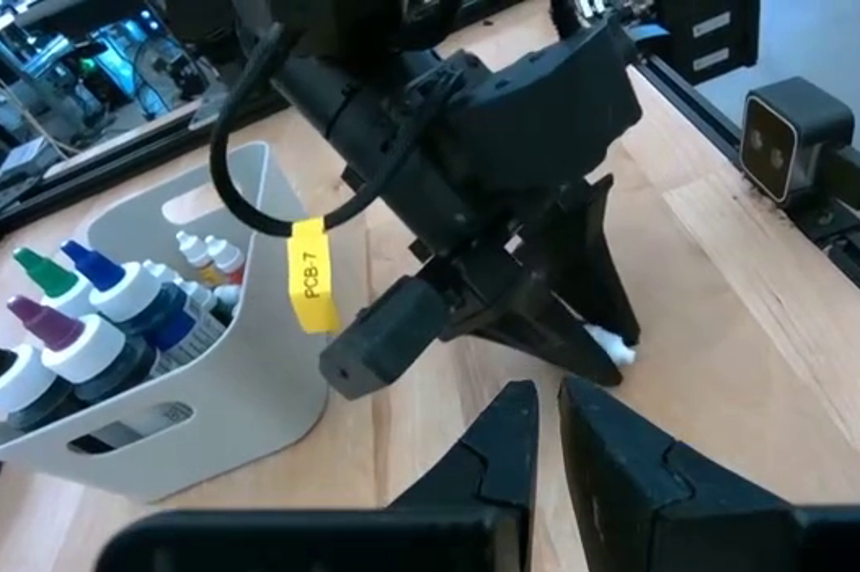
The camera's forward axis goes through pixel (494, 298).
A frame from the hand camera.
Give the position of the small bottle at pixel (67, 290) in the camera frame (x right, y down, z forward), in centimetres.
(-21.0, -0.4, 25.8)
